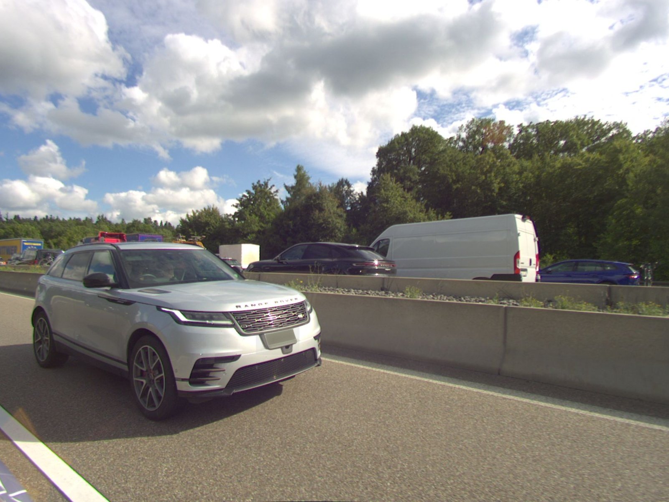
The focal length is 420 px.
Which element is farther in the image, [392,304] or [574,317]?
[392,304]

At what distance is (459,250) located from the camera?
12.1 meters

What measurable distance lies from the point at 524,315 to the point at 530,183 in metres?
43.2

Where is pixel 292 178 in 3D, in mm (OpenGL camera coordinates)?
(-6687, 11211, -65567)

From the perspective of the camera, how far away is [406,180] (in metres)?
53.7

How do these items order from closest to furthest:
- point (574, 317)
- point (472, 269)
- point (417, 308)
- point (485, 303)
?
1. point (574, 317)
2. point (485, 303)
3. point (417, 308)
4. point (472, 269)

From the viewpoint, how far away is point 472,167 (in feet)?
175

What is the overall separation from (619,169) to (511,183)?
9040 mm

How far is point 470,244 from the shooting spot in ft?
39.2

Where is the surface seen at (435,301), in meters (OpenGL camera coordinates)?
(1.39, -0.69, -5.89)

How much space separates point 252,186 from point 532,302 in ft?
176

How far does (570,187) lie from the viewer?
41.7 meters

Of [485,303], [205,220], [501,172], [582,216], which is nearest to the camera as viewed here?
[485,303]

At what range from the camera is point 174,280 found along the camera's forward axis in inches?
245

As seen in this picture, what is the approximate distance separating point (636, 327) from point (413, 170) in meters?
51.5

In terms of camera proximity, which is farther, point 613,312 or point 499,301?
point 499,301

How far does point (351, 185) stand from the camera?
199ft

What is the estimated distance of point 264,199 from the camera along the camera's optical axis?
5659 centimetres

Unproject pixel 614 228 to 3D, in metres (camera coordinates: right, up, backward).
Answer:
(19.21, 1.52, -29.64)

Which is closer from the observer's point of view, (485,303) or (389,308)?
(485,303)

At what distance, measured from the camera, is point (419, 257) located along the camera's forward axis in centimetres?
1290

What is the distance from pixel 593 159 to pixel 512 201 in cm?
808

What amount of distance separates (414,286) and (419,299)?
4.57ft
